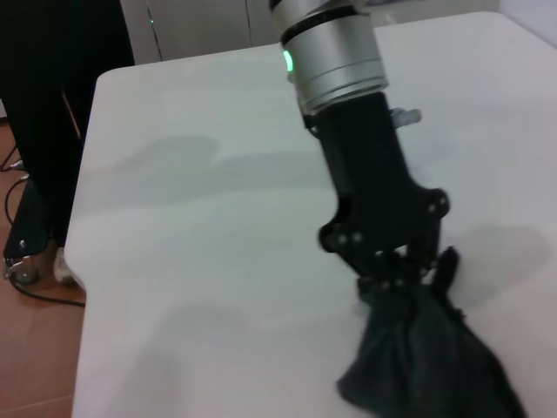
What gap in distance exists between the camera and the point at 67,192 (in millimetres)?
1459

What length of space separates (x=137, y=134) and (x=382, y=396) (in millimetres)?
410

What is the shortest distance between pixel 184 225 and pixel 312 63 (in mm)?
214

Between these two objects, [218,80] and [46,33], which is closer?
[218,80]

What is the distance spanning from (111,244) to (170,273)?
6.7cm

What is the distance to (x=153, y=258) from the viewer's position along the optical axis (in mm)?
437

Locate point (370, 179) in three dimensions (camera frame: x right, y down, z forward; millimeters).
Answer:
(50, -18, 308)

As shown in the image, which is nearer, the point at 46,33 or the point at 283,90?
the point at 283,90

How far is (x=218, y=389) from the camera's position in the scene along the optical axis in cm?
34.1

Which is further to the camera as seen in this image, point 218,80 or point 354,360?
point 218,80

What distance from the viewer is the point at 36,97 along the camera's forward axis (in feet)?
4.166

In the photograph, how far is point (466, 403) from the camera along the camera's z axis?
28.8cm

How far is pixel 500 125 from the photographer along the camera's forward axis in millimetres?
547

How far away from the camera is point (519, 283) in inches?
15.36

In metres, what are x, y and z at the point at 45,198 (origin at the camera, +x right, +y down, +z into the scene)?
(-0.651, -0.031, 1.452)

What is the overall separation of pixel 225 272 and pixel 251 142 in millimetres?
188

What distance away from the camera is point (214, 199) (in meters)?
0.490

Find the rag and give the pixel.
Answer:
[431, 361]
